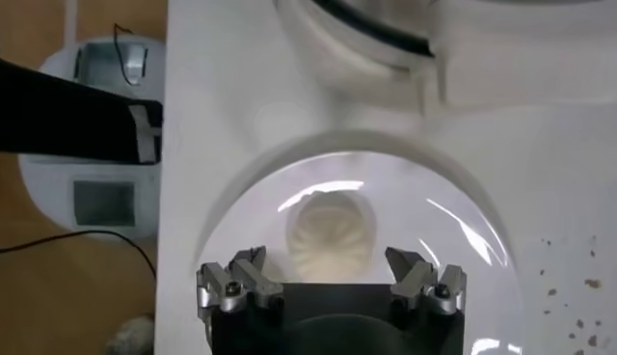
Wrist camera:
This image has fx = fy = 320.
For this image, determine the depth of the spot at pixel (480, 47). Give it in metres.
roughly 0.134 meters
Compute the depth of the spot at pixel (105, 268) in camera coordinates. Give it in metres.
roughly 1.076 meters
depth of the spot at pixel (517, 152)
Give it in metres.
roughly 0.324 meters
How far is the spot at pixel (350, 290) from me, looking through this camera, in metres?
roughly 0.163 meters
how far away is the spot at pixel (263, 225) from the camera in this shot
Give it in metres.
roughly 0.306 meters
What is the distance between the camera and the spot at pixel (445, 95), in metres?
roughly 0.142 meters
What's the straight distance from the spot at pixel (517, 152) over to the spot at pixel (480, 47), in metres?
roughly 0.237 meters
